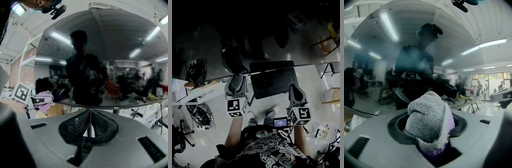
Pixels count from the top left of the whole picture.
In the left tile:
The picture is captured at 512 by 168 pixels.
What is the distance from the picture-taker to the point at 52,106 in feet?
1.699

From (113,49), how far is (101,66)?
0.091 meters

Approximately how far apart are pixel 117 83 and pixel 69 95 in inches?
8.78

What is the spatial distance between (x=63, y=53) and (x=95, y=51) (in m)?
0.162

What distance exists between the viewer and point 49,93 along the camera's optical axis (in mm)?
258

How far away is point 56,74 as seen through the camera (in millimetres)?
252

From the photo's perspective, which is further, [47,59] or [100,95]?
[47,59]

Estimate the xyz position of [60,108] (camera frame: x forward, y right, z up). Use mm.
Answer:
(666, -351, -349)

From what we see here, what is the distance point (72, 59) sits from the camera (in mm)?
216

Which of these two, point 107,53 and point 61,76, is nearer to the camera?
point 107,53

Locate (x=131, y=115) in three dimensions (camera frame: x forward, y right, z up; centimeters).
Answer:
(51.6, 75.4, -52.1)

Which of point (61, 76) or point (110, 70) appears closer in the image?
point (110, 70)

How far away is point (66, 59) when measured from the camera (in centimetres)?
22.6

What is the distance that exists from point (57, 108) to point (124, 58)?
81.6 cm

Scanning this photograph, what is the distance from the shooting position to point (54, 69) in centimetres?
25.5

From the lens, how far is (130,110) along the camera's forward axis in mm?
654

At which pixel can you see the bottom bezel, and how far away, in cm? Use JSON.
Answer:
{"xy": [116, 106], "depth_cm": 17.4}

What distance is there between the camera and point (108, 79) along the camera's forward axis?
0.177 meters
